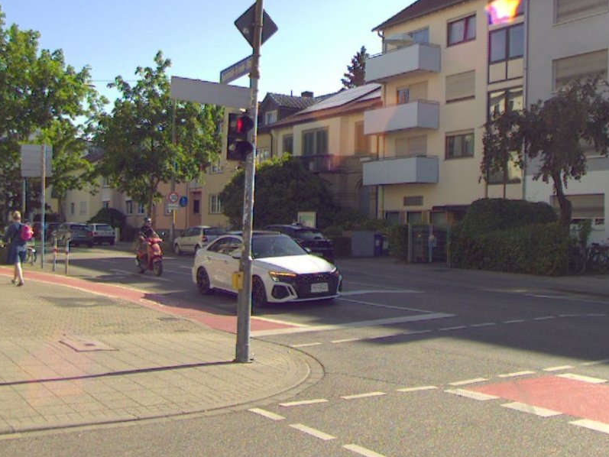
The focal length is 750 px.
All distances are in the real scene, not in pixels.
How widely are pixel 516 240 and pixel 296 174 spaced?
1713cm

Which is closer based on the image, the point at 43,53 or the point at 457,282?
the point at 457,282

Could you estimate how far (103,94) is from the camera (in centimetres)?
4353

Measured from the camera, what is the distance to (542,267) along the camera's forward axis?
24863 mm

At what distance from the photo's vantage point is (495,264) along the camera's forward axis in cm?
2638

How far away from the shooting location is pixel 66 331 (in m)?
10.0

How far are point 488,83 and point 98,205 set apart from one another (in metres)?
48.8

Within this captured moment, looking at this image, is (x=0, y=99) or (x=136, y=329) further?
(x=0, y=99)

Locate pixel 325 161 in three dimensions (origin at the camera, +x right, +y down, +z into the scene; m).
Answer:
(1.18, -3.87, 45.74)

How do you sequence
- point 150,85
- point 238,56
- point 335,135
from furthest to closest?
point 335,135
point 150,85
point 238,56

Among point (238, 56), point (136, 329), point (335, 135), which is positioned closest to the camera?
point (238, 56)

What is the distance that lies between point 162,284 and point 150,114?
24.0 meters

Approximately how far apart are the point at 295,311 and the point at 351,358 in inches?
194

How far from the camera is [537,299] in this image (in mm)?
15570

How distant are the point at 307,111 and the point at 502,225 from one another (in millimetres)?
23388

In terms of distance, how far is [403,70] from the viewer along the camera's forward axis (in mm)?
40799

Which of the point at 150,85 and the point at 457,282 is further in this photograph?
the point at 150,85

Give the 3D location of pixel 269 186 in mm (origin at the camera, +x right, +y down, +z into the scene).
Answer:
(-1903, -2154, 39549)

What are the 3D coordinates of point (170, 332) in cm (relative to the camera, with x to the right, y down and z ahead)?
(-192, 142, 1062)

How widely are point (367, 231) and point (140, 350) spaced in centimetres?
2708

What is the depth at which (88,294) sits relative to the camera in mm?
14474

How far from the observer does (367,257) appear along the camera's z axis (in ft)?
100

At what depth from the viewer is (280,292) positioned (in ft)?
48.9
